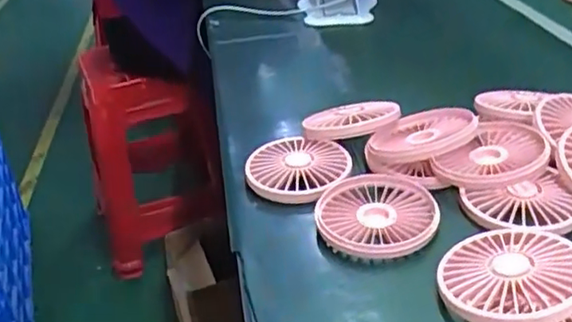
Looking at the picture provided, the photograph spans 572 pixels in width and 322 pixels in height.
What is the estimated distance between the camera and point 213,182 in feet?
4.656

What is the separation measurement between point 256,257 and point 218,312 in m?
0.586

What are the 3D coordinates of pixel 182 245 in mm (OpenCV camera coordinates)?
(-205, 168, 1213)

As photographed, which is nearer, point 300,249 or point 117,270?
point 300,249

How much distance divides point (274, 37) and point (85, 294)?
0.964 m

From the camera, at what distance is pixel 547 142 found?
1.540 feet

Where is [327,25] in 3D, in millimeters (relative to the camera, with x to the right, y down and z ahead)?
(58, -187, 834)

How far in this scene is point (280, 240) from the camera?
1.467 ft

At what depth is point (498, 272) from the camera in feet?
1.206

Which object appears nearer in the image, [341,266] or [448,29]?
[341,266]

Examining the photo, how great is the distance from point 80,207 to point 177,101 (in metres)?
0.424

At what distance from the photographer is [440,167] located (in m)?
0.467

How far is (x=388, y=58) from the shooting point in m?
0.956

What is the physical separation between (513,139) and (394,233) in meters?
0.144

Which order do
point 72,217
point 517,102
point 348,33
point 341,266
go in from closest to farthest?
point 341,266, point 517,102, point 348,33, point 72,217

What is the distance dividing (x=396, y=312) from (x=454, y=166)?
152mm

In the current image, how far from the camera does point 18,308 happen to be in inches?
47.65

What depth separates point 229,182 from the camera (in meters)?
0.509

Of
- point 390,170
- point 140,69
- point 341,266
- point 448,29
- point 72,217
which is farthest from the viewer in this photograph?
point 72,217

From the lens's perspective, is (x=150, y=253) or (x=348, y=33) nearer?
(x=348, y=33)

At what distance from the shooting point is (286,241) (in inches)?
17.54

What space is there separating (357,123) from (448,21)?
0.520 metres

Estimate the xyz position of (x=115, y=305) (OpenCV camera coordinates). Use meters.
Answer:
(-0.397, 0.337, 1.418)
